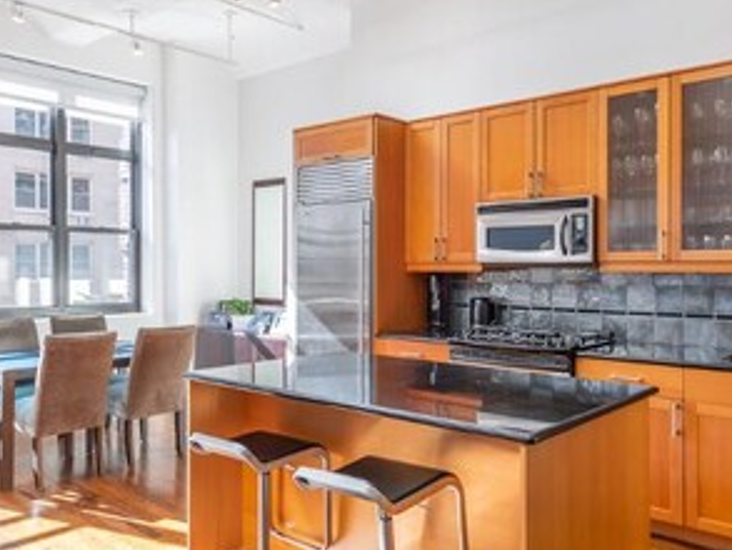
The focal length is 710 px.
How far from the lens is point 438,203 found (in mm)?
4614

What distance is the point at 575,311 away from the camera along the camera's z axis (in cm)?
429

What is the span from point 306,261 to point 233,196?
2.59m

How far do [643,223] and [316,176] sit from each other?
223 centimetres

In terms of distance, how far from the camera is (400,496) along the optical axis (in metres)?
1.96

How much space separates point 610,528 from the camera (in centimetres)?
224

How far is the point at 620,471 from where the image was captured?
2.29 m

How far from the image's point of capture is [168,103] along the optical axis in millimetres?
6843

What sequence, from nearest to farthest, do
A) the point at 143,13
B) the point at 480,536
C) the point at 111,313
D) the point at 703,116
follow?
the point at 480,536
the point at 703,116
the point at 143,13
the point at 111,313

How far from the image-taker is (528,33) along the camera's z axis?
443cm

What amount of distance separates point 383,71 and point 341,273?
5.28ft

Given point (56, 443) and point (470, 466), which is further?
point (56, 443)

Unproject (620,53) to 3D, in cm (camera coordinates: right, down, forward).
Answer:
(147, -127, 403)

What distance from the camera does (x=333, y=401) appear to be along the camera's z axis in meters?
2.21

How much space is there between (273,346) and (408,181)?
2.16 meters

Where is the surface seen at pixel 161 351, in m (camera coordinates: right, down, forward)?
(-1.32, 0.49, 4.59)

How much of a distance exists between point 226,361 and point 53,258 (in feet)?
5.76

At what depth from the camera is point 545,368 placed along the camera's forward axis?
3680 millimetres

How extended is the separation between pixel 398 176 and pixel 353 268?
705 millimetres

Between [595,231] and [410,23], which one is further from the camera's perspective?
[410,23]

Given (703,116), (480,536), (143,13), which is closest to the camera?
(480,536)

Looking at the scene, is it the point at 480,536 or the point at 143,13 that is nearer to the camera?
the point at 480,536

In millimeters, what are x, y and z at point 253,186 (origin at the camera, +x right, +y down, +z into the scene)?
(-1145, -910, 7249)
